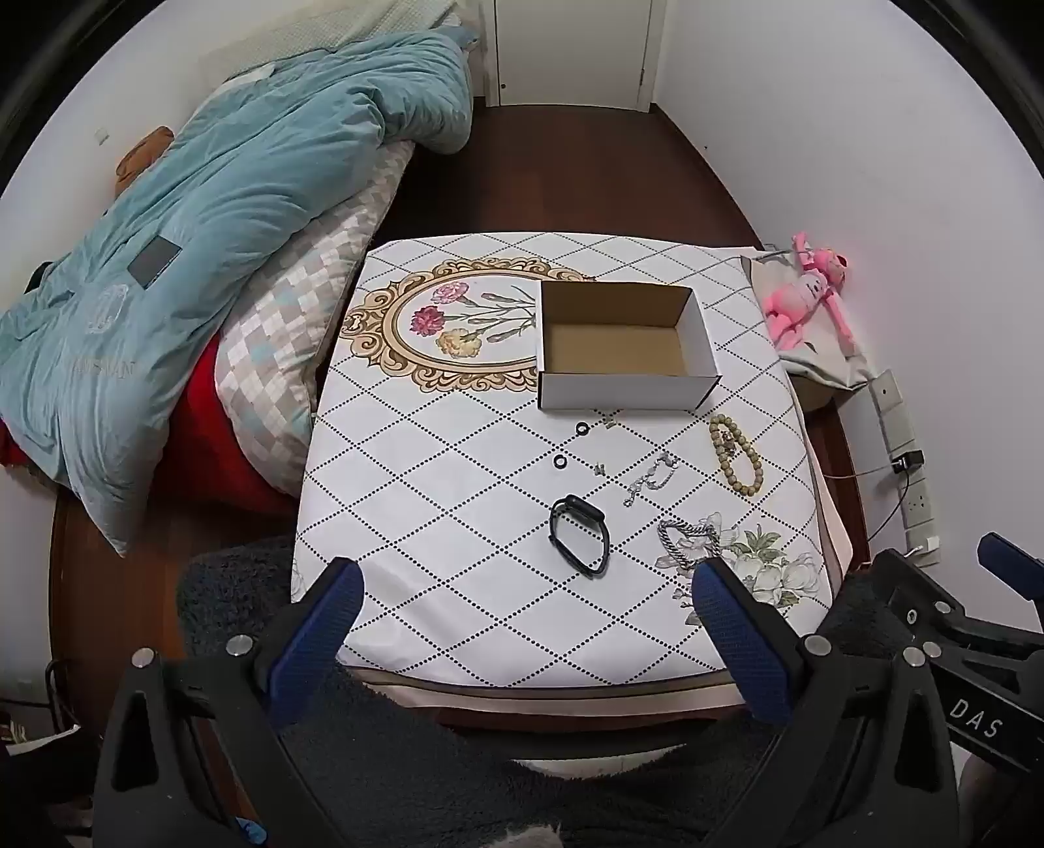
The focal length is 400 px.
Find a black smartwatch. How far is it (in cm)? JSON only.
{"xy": [578, 507], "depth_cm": 36.2}
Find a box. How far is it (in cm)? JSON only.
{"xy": [618, 346], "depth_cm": 44.1}
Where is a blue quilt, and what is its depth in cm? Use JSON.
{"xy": [255, 166], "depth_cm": 37.3}
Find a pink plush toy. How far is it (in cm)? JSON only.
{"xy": [788, 307], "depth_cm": 76.5}
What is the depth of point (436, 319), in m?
0.460
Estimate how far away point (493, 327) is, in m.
0.455
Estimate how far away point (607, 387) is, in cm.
37.4
